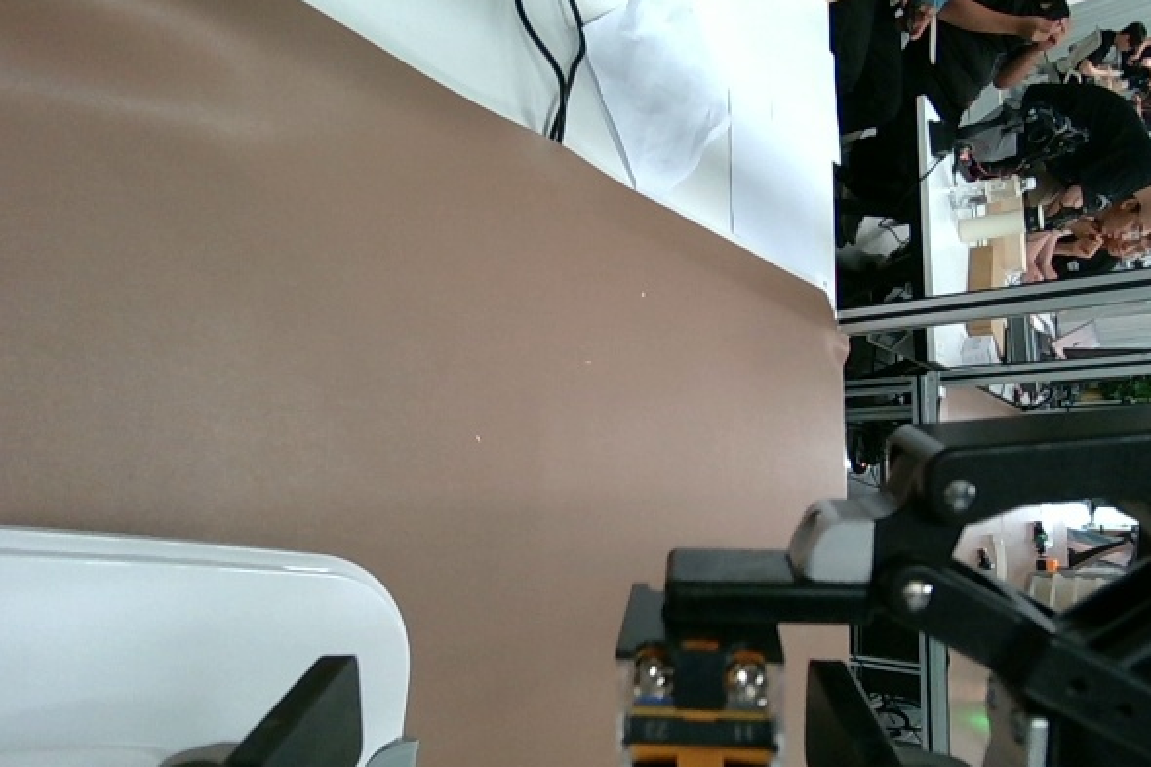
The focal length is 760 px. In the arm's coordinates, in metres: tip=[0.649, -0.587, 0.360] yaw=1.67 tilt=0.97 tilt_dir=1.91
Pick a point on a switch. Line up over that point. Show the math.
Switch: pixel (697, 758)
Where the gripper would land: (583, 700)
Error right in the image: about 0.005 m
Error up in the image: about -0.009 m
Image right, in the arm's axes = (cos(yaw), sin(yaw)) = (cos(1.67), sin(1.67)) = (-0.099, 0.995)
Image up, in the arm's axes = (-sin(yaw), cos(yaw)) = (-0.995, -0.099)
Move = error right * image right + error up * image up = 0.005 * (-0.099, 0.995) + (-0.009) * (-0.995, -0.099) = (0.008, 0.006) m
New position = tip + move = (0.649, -0.587) + (0.008, 0.006) = (0.657, -0.581) m
Length of the move = sqrt(0.008^2 + 0.006^2) = 0.010 m
Lined up before the move (within 0.02 m)? 0.010 < 0.02, so yes
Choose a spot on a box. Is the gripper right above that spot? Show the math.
Box: pixel (157, 662)
Where the gripper would land: (583, 700)
Error right in the image: about 0.001 m
Error up in the image: about -0.015 m (measured parallel to the ground, though from here the point appears above the landing spot)
Image right, in the arm's axes = (cos(yaw), sin(yaw)) = (cos(1.67), sin(1.67)) = (-0.099, 0.995)
Image up, in the arm's axes = (-sin(yaw), cos(yaw)) = (-0.995, -0.099)
Move = error right * image right + error up * image up = 0.001 * (-0.099, 0.995) + (-0.015) * (-0.995, -0.099) = (0.015, 0.002) m
New position = tip + move = (0.649, -0.587) + (0.015, 0.002) = (0.664, -0.585) m
Length of the move = sqrt(0.015^2 + 0.002^2) = 0.015 m
Lined up (within 0.02 m)? 0.015 < 0.02, so yes
